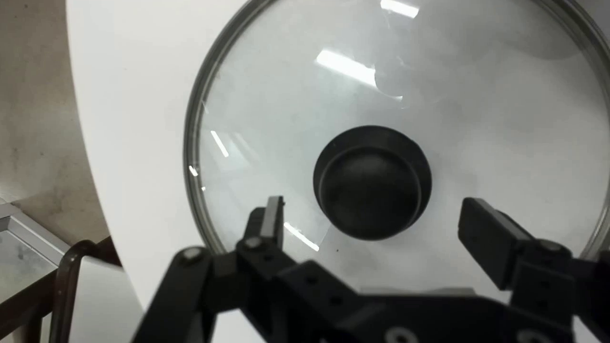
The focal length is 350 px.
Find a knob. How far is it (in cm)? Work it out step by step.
Position in the image: (369, 185)
Endpoints: (320, 207), (424, 155)
Size in the image = √((424 − 320)² + (207 − 155)²) = 116 px
Real size ≈ 5.7 cm
Depth = focal length × real size ÷ size in the image = 350 × 5.7 ÷ 116 = 17.2 cm
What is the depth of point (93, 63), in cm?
25.3
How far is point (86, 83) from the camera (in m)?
0.258
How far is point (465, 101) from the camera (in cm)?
19.3
